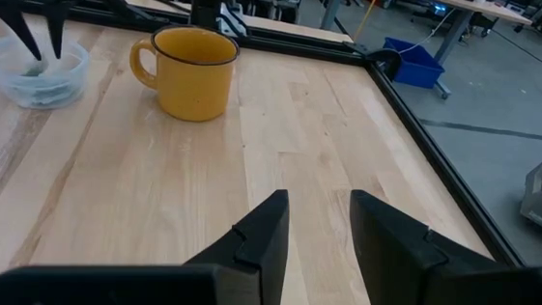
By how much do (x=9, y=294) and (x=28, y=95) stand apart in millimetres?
436

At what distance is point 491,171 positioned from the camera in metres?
1.999

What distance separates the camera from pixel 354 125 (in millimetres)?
521

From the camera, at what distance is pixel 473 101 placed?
108.93 inches

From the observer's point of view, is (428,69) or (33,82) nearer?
(33,82)

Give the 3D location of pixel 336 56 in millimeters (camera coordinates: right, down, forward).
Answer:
(146, -214, 686)

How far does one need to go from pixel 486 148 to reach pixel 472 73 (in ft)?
4.956

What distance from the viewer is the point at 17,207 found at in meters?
0.298

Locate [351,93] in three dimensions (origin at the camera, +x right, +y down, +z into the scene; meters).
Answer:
(0.158, -0.117, 0.607)

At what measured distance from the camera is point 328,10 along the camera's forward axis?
2.525 metres

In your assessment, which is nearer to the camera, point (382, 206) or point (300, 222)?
point (382, 206)

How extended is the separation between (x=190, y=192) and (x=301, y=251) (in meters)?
0.137

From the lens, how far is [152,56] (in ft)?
1.776

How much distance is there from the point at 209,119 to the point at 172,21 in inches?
12.94

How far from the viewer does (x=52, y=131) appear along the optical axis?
1.222 ft

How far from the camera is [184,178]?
14.32 inches

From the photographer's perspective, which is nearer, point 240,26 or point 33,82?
point 33,82

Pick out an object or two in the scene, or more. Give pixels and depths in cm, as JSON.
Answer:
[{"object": "mug", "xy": [191, 69], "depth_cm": 37.8}]
